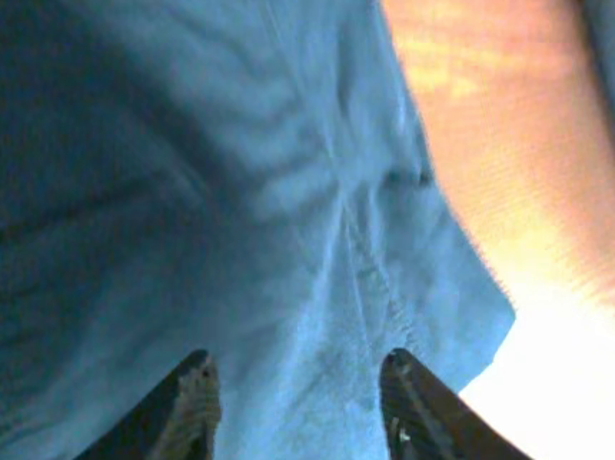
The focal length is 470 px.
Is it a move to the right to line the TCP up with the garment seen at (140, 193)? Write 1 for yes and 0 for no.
0
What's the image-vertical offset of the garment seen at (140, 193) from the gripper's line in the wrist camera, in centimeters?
The garment seen at (140, 193) is 0.4 centimeters up.
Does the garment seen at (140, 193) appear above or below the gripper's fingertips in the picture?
The garment seen at (140, 193) appears above the gripper's fingertips in the picture.
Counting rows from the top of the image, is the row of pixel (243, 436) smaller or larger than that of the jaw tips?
The row number is larger for pixel (243, 436).
